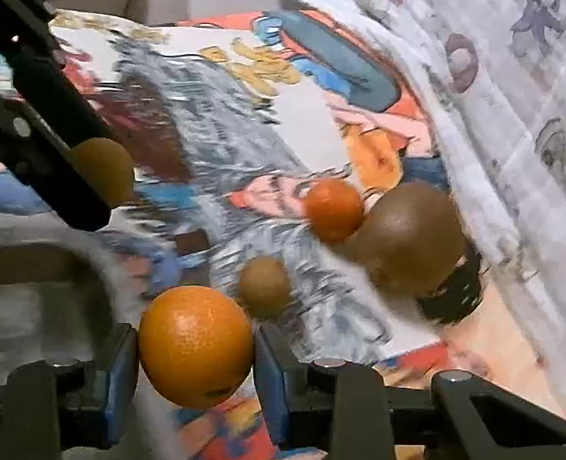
distance camera the spot at [218, 128]
Use centimeters. Just the number. Answer: 33.5
What's the range from the camera to the spot at [550, 190] in centimeters? Just the number. Answer: 32.0
Let me know whether the spot at [453, 161] is farther from the camera than 60 centimeters. Write 1 for yes and 0 for no. Answer: 0
